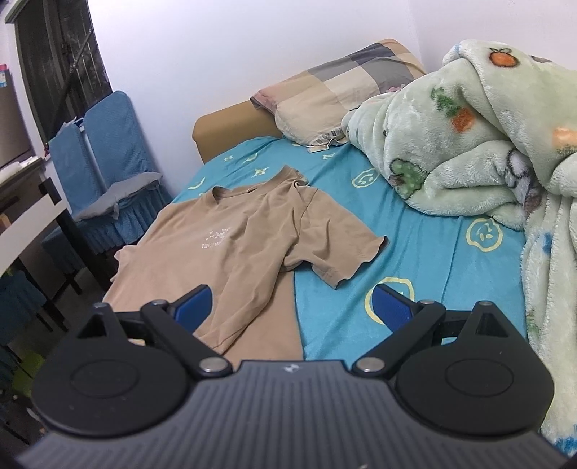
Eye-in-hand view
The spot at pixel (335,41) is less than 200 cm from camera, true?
yes
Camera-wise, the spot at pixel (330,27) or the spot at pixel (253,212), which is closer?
spot at pixel (253,212)
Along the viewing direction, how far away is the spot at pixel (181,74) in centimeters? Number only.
107.2
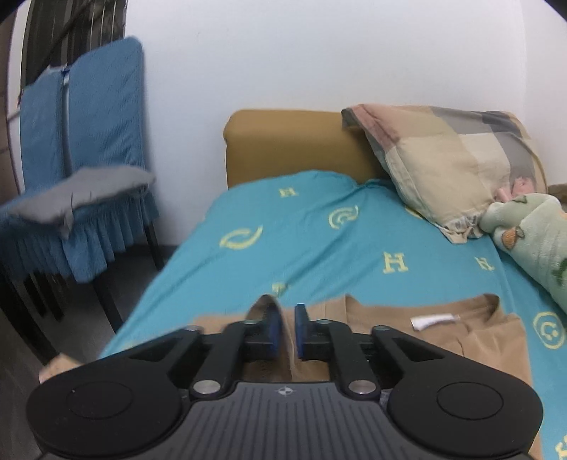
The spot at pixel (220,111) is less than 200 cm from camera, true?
yes
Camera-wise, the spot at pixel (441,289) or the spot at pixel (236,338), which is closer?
spot at pixel (236,338)
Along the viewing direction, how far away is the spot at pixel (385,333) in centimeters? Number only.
8.6
